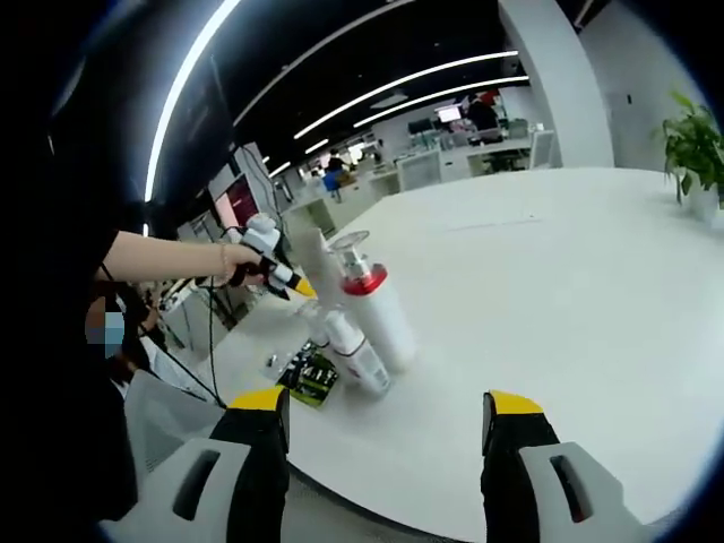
Operator: Checking: how far is the surface at (566, 236) from my camera right now in feet?
Robot: 1.2ft
Operator: Quick one: how much further out is the surface at (425, 87) than the surface at (375, 197) in feet?
Robot: 4.2ft
Operator: As seen in the photo, which lies farther from the camera: the surface at (451, 146) or the surface at (425, 475)?
Robot: the surface at (451, 146)
Operator: How far is the surface at (434, 303) from where the picture was taken in feet?
Robot: 1.2ft
Operator: How far off is the surface at (290, 212) from whoever took this picture in feet?
Robot: 11.9ft
Operator: Find the distance between the surface at (451, 146) and the surface at (375, 197). In feet, please.
Robot: 5.9ft
